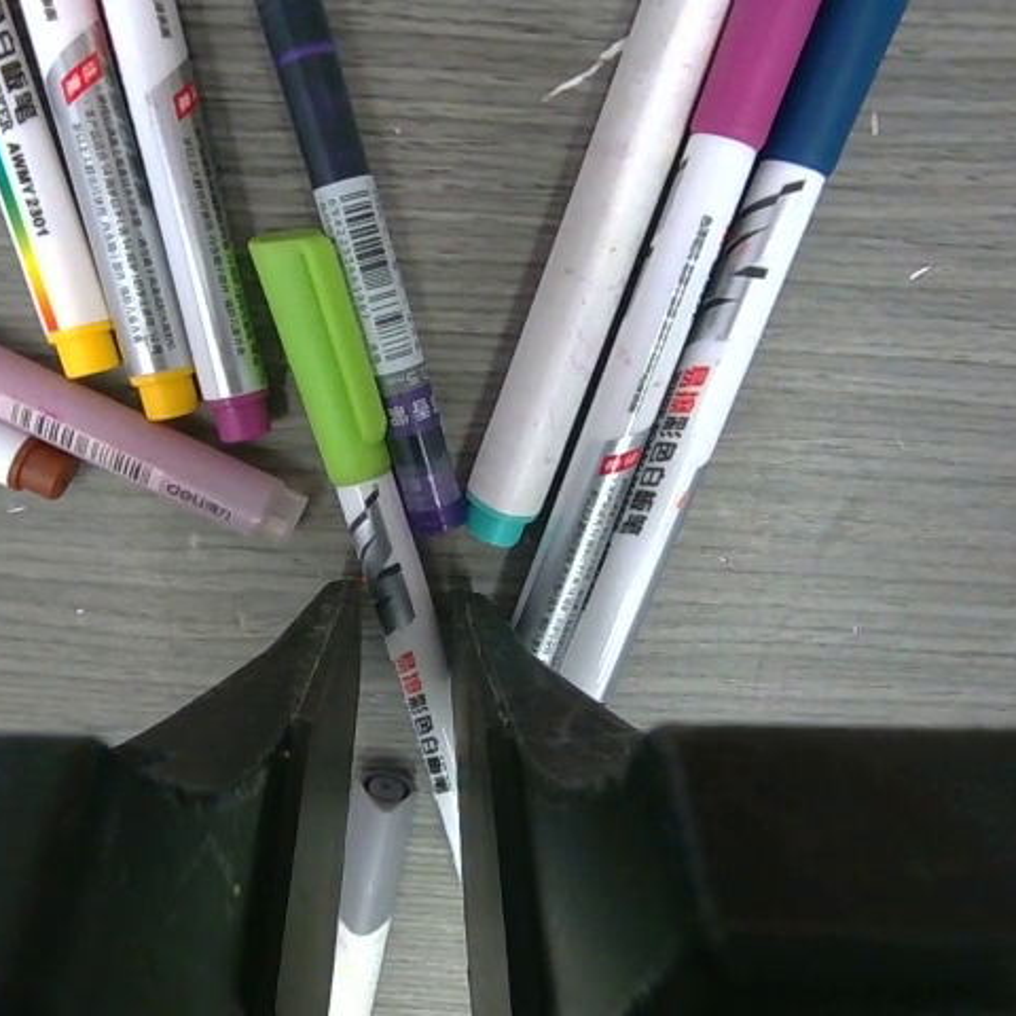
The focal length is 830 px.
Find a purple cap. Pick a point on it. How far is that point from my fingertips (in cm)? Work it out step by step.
Where the fingertips would meet: pixel (400, 604), depth ≈ 14.9 cm
Purple cap: pixel (763, 37), depth ≈ 11.5 cm
Forward = object depth - fingertip depth = 11.5 - 14.9 = -3.4 cm
Right of the fingertips ≈ 5.1 cm
Down from the fingertips ≈ -8.3 cm
Straight-line distance = sqrt(forward^2 + right^2 + down^2) = sqrt((-3.4)^2 + 5.1^2 + (-8.3)^2) = 10.3 cm
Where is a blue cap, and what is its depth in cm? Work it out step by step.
Position in the image: (796, 132)
Opposite edges: (799, 63), (867, 92)
Size in pixels = sqrt((867 - 799)^2 + (92 - 63)^2) = 74 px
Real size ≈ 1.1 cm
Depth = focal length * real size / size in pixels = 830 * 1.1 / 74 = 12.3 cm
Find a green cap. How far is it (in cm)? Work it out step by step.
Position in the image: (297, 263)
Opposite edges: (287, 234), (369, 479)
Size in pixels = sqrt((369 - 287)^2 + (479 - 234)^2) = 258 px
Real size ≈ 4.0 cm
Depth = focal length * real size / size in pixels = 830 * 4.0 / 258 = 12.9 cm
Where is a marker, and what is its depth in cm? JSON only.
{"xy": [301, 43], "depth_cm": 12.1}
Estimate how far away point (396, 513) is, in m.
0.14
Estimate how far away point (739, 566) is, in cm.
14.9
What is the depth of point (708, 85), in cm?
11.8
